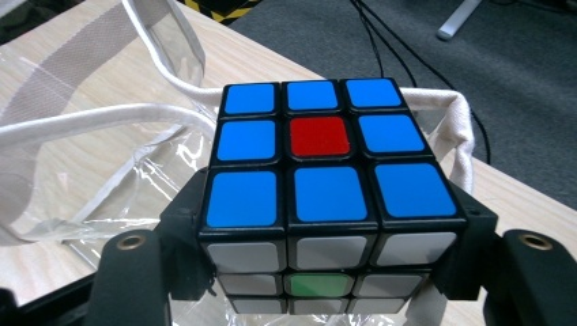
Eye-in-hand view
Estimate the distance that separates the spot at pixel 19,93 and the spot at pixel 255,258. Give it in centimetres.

It comes to 18.5 centimetres.

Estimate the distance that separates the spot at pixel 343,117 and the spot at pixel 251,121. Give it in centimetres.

It comes to 2.7 centimetres.

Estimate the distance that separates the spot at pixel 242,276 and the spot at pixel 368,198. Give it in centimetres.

It comes to 3.8 centimetres.

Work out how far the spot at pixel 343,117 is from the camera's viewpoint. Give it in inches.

It's about 3.4 inches away.

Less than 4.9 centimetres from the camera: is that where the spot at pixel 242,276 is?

No

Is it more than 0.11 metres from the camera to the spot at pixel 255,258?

No

